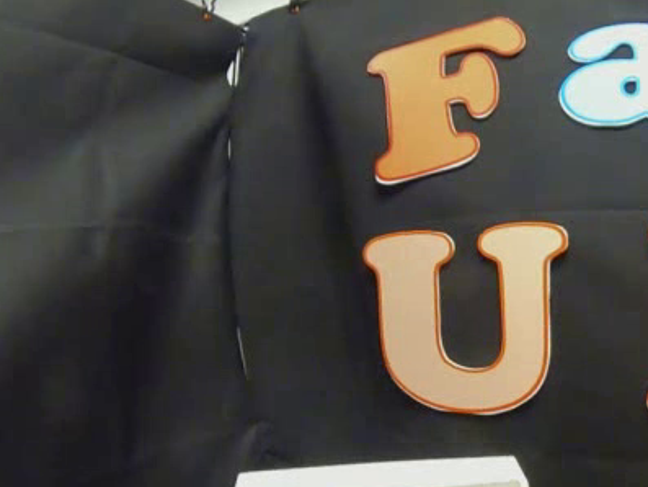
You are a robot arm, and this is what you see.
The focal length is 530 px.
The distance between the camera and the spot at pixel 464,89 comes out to 840 mm.
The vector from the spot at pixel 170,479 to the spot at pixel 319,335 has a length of 394 mm.
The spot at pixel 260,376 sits 996 mm from the camera.
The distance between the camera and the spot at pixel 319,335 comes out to 948 mm.
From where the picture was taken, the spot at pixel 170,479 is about 776 mm away.
